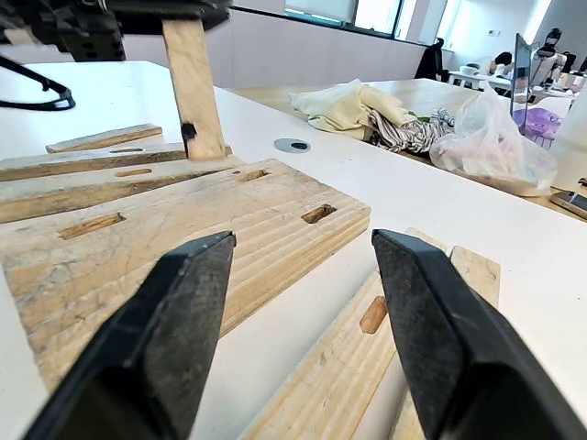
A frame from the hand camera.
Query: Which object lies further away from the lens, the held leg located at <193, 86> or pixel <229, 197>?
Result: Pixel <229, 197>.
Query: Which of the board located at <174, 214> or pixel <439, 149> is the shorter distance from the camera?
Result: The board located at <174, 214>.
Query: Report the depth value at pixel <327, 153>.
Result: Approximately 0.455 meters.
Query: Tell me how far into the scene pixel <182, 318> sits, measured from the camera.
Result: Approximately 0.064 meters.
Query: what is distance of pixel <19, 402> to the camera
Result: Approximately 0.125 meters.
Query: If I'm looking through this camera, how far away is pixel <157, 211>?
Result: Approximately 0.203 meters.
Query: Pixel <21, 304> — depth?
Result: Approximately 0.133 meters.
